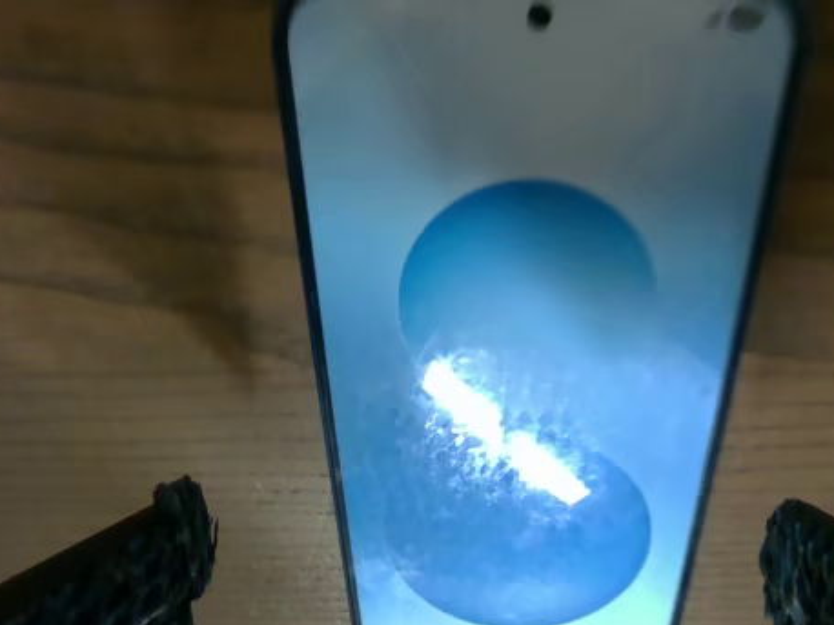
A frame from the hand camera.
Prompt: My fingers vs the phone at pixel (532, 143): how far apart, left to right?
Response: right: 8 millimetres

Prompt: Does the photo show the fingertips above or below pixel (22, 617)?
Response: above

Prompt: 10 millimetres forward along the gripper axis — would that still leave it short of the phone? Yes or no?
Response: yes

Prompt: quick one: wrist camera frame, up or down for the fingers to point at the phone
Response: up

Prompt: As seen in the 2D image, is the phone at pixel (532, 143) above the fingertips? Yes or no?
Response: yes

